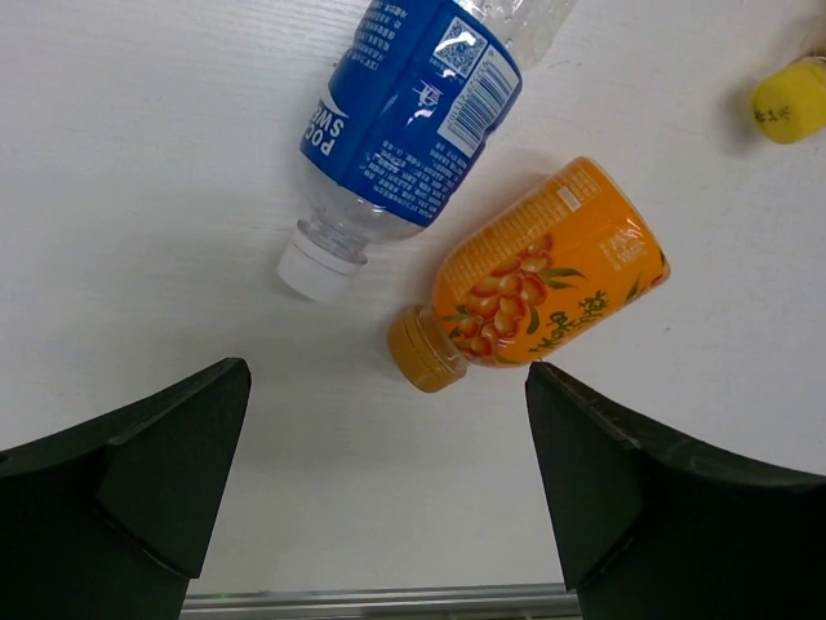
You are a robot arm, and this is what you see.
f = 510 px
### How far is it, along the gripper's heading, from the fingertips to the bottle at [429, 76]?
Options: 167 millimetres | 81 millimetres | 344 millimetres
81 millimetres

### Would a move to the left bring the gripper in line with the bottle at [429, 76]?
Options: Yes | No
No

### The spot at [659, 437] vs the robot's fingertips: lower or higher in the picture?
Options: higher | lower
lower

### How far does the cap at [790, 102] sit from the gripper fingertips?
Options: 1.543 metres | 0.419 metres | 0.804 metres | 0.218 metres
0.218 metres

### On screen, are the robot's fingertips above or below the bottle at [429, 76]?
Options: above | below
below

